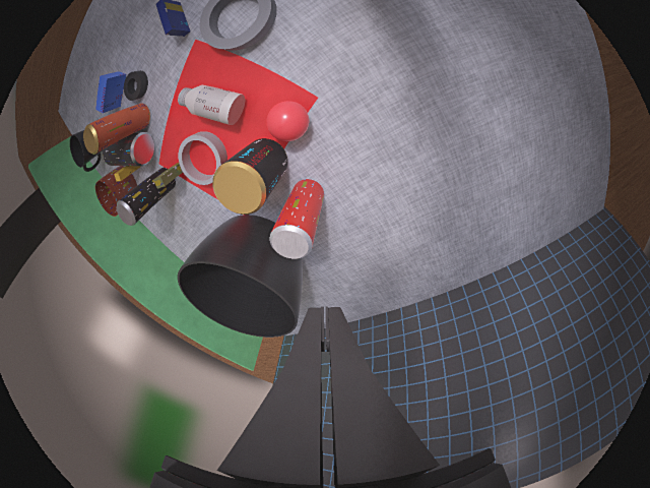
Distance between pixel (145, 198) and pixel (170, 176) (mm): 60 mm
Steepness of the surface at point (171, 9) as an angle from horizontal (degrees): 89 degrees
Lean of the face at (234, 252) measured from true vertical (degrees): 3 degrees
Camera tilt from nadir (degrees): 42 degrees
